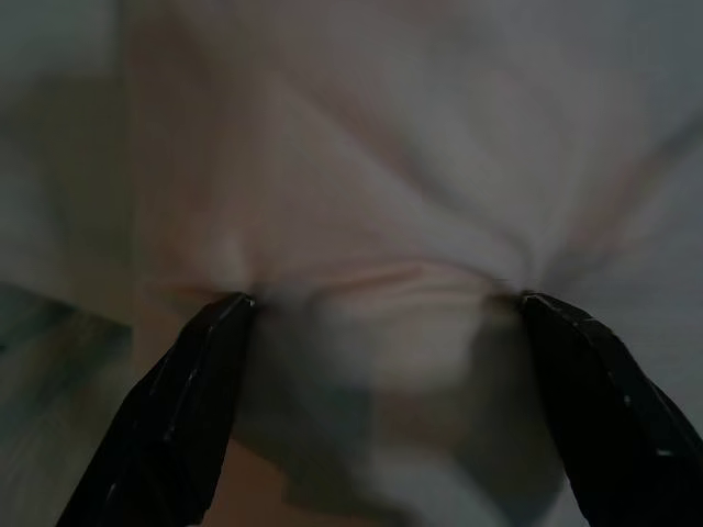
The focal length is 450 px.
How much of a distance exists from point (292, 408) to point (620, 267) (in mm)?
82

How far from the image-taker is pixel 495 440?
98 millimetres

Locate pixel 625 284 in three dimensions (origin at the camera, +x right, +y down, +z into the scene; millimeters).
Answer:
(62, 5, 102)

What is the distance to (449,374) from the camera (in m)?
0.100

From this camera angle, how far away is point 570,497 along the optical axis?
94 mm

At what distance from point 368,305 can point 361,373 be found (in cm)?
1.5

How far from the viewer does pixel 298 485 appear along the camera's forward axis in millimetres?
97

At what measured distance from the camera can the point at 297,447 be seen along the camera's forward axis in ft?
0.324

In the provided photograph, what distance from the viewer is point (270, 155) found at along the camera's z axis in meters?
0.092

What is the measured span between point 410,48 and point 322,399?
2.97 inches

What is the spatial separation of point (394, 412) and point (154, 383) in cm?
5.0

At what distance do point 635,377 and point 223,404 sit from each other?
75mm

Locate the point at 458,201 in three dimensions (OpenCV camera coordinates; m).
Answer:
(0.022, -0.013, 0.096)

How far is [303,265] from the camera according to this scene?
99 mm

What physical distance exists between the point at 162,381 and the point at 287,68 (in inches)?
2.51

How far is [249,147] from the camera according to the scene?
9.2 centimetres

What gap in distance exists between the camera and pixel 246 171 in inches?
3.71

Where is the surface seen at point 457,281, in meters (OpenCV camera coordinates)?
(0.023, 0.004, 0.100)
